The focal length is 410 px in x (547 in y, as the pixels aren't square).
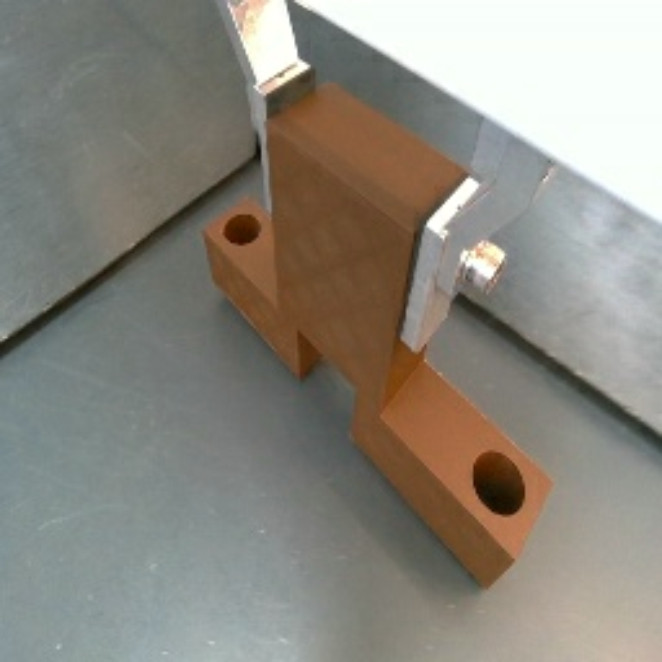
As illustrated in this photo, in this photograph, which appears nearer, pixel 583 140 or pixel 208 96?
pixel 583 140

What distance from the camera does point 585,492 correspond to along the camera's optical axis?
18.2cm

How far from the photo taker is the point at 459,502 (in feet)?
0.508

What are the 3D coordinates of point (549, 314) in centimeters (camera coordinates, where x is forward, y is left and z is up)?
(21.0, -11.8, 0.8)

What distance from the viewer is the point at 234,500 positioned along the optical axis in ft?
0.588

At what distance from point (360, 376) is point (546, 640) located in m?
0.103

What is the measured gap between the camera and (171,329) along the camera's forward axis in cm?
22.7

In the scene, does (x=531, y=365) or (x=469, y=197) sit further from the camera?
(x=531, y=365)

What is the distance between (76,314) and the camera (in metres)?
0.232

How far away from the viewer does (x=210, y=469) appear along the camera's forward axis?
0.611 ft

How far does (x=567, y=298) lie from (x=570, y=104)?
16.9 cm

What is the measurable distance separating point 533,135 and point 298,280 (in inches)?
4.45

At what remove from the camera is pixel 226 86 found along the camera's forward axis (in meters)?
0.286

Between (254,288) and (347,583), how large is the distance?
0.112 m

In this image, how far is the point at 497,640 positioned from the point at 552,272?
13.6 centimetres

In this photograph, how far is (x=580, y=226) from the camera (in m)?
0.205

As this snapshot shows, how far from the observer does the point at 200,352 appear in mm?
219

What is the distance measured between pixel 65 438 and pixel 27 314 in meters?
0.064

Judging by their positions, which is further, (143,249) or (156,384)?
(143,249)

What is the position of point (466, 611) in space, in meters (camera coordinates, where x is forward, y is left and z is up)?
(0.158, -0.056, -0.082)

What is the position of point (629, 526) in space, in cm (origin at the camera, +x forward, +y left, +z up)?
(17.5, -13.4, -6.3)

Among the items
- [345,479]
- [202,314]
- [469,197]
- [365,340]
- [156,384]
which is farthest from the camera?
[202,314]

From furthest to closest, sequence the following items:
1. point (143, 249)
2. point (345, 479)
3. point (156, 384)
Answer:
point (143, 249) > point (156, 384) > point (345, 479)
